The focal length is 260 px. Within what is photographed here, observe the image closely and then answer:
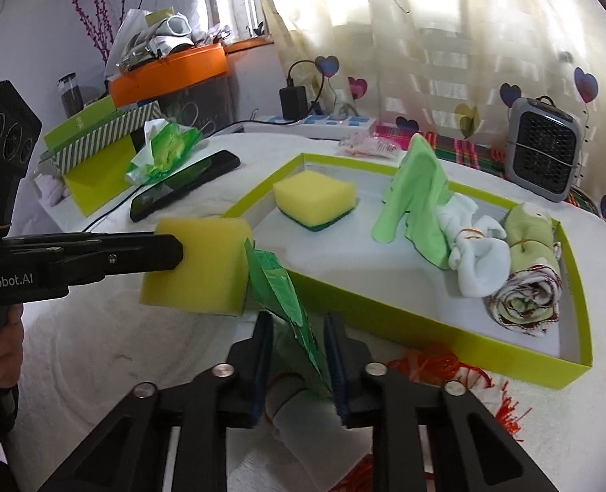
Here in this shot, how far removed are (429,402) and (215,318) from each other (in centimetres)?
14.5

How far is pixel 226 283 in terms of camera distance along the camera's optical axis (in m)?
0.12

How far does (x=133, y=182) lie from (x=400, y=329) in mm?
415

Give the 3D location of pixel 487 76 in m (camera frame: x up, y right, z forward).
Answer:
(0.288, 0.314, 0.290)

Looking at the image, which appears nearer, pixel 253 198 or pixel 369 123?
pixel 253 198

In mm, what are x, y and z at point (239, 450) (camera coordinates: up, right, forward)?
(-105, -32, 102)

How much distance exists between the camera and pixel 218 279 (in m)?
0.12

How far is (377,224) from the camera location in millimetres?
200

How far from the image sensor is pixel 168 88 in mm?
392

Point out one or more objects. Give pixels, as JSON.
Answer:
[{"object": "rolled patterned cloth", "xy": [528, 300]}]

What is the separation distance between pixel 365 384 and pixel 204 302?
7.8 centimetres

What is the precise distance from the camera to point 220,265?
0.389 feet

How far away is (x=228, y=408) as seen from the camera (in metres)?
0.06

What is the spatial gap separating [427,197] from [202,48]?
1.702 feet

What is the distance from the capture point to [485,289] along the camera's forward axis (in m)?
0.12

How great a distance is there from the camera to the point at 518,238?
0.469ft

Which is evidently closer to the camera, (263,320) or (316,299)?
(263,320)

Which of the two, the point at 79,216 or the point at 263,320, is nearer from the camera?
the point at 263,320
